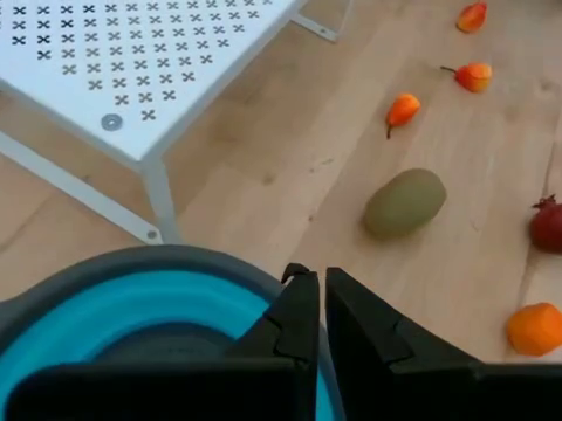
<question>The surface at (501,69) is how far from the surface at (216,73)?</question>
<answer>~41.0 cm</answer>
<question>Guess how far the surface at (97,202) is from the lens.</question>
<answer>~30.2 cm</answer>
<question>depth of the surface at (501,69)</question>
<answer>~45.8 cm</answer>
<question>Which has more distance from the camera: the surface at (293,104) or the surface at (452,48)?</question>
<answer>the surface at (452,48)</answer>
<question>Need the closer of the surface at (216,73) and the surface at (41,249) to the camera.</question>
<answer>the surface at (216,73)</answer>
